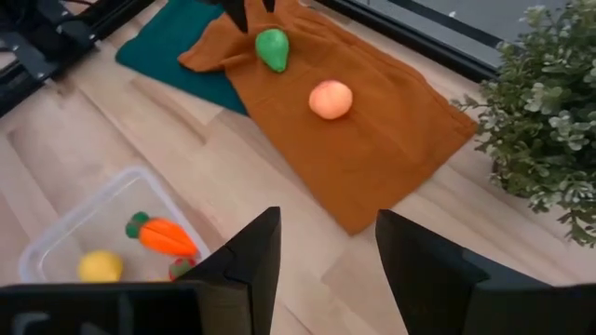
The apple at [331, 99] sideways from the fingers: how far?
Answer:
right 3.5 cm
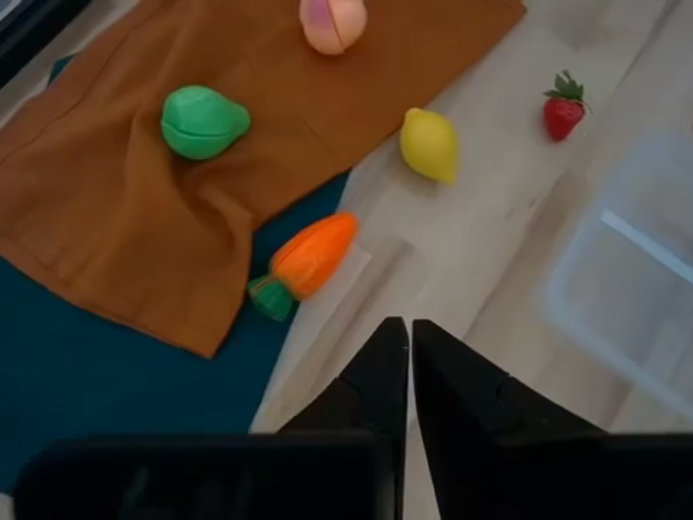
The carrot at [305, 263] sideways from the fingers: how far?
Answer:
left 5.3 cm
